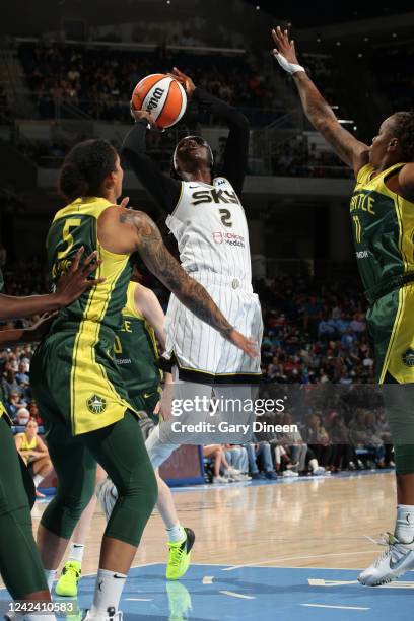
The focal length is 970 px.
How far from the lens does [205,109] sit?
19.0 feet

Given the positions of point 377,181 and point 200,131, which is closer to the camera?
point 377,181

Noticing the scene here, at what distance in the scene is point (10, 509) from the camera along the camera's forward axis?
335 cm

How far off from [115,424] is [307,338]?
20.5 m

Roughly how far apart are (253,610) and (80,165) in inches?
99.9

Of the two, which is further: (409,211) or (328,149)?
(328,149)

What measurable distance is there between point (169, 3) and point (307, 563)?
25.1 metres

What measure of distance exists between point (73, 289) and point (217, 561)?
3.78m

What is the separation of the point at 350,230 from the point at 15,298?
27082 mm

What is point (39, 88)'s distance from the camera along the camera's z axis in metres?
24.8

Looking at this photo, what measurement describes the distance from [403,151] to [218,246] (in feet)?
4.49

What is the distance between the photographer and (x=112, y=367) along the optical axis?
4.03 metres

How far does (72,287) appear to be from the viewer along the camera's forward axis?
385 centimetres

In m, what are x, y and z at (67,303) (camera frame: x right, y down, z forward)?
(-0.56, -0.03, 3.85)

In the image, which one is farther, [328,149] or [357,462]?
[328,149]

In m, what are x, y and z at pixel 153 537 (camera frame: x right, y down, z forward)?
(-0.48, 2.04, 8.70)

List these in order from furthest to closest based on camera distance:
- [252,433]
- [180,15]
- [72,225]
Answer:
[180,15], [252,433], [72,225]

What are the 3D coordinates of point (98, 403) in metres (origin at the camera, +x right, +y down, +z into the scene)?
(-0.43, 0.37, 3.86)

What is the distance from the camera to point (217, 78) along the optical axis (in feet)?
90.7

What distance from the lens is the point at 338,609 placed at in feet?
16.6

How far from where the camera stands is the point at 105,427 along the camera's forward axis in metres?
3.84

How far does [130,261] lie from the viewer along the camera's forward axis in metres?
4.11

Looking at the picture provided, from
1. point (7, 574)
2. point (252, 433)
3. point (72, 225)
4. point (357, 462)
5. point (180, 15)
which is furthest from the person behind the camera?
point (180, 15)
